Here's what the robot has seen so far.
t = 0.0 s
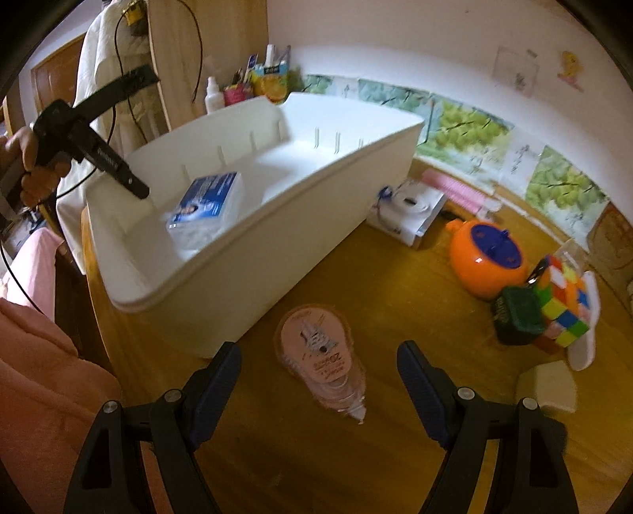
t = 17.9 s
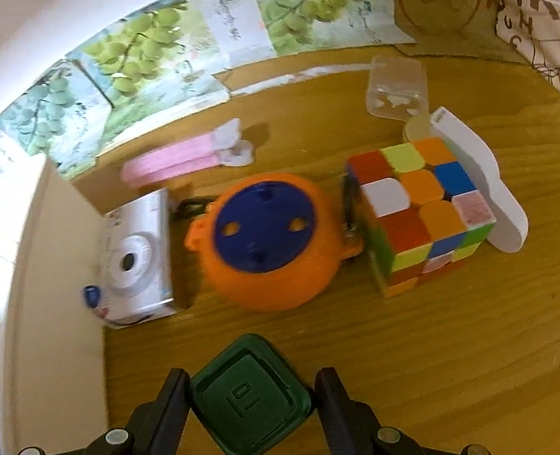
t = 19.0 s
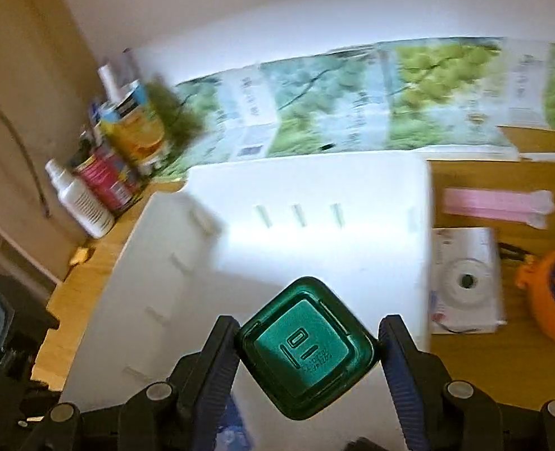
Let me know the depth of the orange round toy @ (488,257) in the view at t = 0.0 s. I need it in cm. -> 16
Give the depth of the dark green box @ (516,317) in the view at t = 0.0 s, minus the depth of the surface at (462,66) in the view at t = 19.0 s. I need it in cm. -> -23
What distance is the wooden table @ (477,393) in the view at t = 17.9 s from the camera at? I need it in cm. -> 12
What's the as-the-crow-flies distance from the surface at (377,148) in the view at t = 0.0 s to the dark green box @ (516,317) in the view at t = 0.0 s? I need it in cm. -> 15
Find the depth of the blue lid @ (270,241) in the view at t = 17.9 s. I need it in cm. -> 15
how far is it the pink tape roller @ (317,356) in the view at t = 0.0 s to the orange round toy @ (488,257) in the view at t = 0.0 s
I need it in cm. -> 15
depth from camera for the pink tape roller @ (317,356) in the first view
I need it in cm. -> 15
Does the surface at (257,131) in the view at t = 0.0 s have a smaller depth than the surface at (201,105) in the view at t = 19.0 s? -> Yep.
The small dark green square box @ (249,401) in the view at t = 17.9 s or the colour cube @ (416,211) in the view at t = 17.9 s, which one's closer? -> small dark green square box
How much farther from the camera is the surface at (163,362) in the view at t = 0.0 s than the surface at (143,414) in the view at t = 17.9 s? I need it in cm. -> 7
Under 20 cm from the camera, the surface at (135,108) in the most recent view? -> Nope.
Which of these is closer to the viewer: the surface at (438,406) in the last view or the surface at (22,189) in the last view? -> surface at (438,406) in the last view
